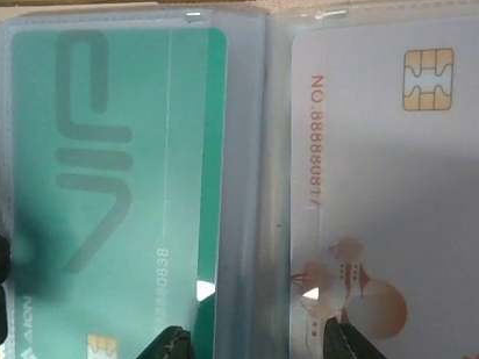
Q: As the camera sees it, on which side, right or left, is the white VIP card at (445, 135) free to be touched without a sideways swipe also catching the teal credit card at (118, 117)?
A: Right
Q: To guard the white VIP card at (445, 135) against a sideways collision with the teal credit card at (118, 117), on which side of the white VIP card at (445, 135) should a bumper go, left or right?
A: Left
